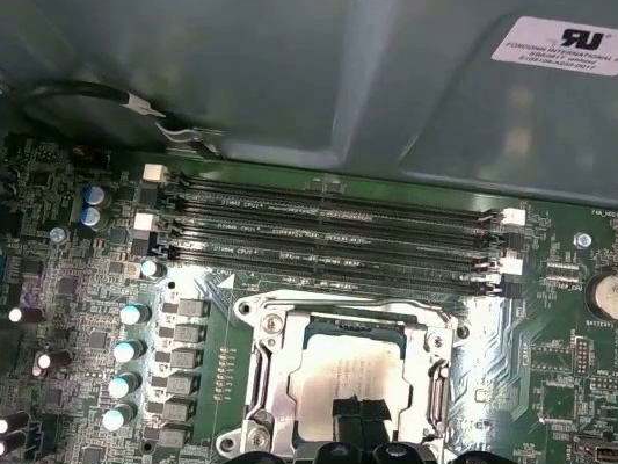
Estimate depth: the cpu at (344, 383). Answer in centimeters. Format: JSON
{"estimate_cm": 18.6}

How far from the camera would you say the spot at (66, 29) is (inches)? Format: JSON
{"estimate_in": 4.9}

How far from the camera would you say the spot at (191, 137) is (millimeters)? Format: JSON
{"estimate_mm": 189}

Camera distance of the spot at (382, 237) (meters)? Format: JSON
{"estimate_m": 0.201}

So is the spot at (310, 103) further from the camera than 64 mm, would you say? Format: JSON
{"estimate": true}

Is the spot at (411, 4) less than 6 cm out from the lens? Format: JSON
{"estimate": false}

